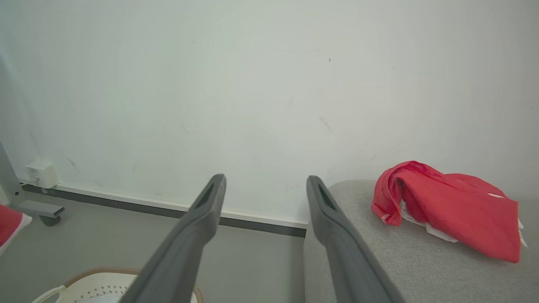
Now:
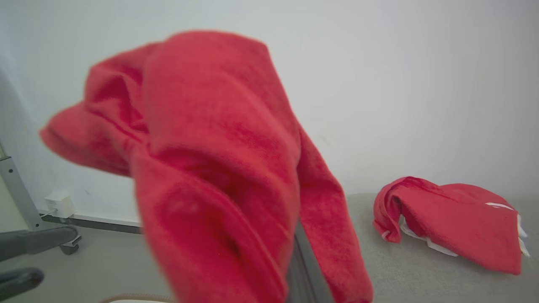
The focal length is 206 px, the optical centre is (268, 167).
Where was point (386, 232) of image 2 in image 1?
[386, 215]
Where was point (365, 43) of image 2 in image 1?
[377, 23]
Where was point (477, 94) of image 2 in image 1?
[482, 88]
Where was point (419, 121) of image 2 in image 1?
[422, 111]
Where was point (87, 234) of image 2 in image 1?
[70, 206]
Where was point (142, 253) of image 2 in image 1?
[128, 229]
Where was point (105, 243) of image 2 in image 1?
[89, 217]
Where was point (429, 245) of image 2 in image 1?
[428, 230]
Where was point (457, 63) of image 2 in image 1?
[467, 55]
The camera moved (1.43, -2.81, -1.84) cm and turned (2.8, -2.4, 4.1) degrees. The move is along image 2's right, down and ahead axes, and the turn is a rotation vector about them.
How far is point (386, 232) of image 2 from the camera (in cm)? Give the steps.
Same point in image 1: (386, 215)
Lens distortion: small
With the camera's turn undone = (386, 215) rotated by (-2.8, 2.4, -4.1) degrees = (403, 218)
Shift in x = 403 − 386 = 17 px
Pixels from centre = 403 − 268 = 135 px
Depth = (focal length × move right − pixels from centre × move ahead) / shift = (206 × 1.43 − 135 × (-1.84)) / 17 = (294.58 − (-248.4)) / 17 = 542.98 / 17 = 31.9 cm
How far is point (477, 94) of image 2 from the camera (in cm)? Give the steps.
Same point in image 1: (482, 88)
Lens distortion: too large to triangulate
Estimated depth ≈ 49.3 cm
